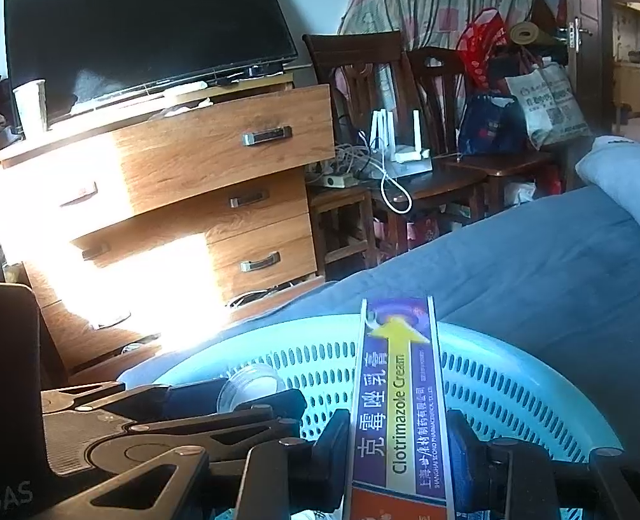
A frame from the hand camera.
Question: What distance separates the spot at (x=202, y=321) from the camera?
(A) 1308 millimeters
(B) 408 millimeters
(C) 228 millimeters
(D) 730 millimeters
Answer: (A) 1308 millimeters

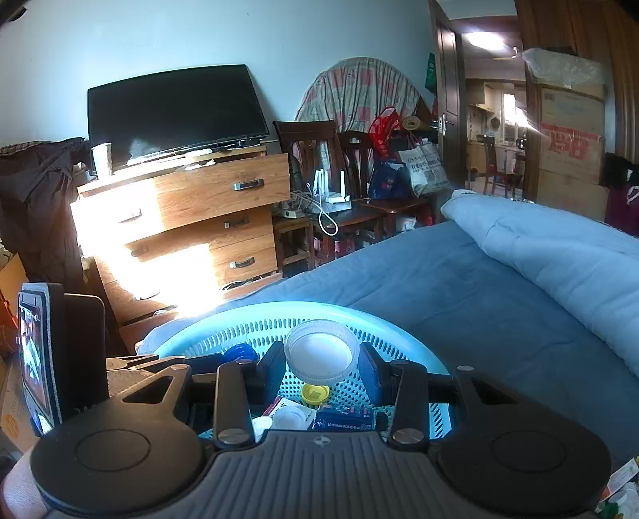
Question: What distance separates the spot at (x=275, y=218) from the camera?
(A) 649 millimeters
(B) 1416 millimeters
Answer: (B) 1416 millimeters

